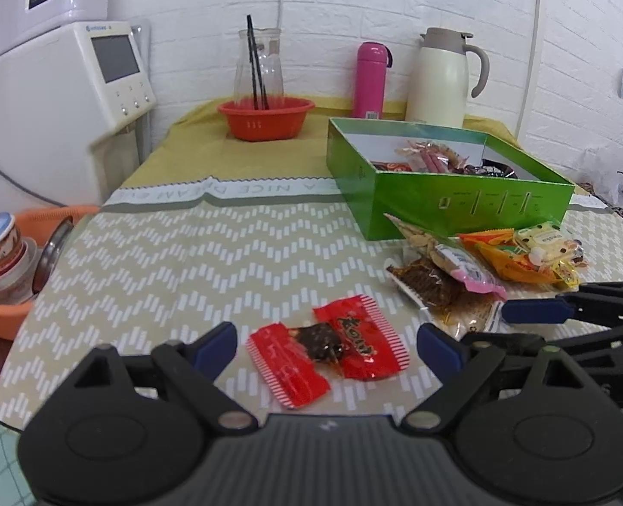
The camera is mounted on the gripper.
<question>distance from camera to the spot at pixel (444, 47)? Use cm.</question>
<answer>The distance between the lens and the spot at pixel (444, 47) is 51.7cm.</answer>
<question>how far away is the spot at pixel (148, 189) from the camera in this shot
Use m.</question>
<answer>Measured from the camera, the spot at pixel (148, 189) is 0.384m away.</answer>
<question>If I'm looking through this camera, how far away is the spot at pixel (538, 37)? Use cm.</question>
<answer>The spot at pixel (538, 37) appears at a camera distance of 55.6cm.</answer>
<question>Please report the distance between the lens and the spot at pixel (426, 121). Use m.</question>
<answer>In camera coordinates, the spot at pixel (426, 121) has a depth of 0.611m.</answer>
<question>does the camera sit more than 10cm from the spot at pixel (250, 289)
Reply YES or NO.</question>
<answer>YES</answer>
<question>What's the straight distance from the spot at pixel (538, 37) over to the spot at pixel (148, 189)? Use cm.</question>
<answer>The spot at pixel (148, 189) lies at a distance from the spot at pixel (538, 37) of about 99.1cm.</answer>
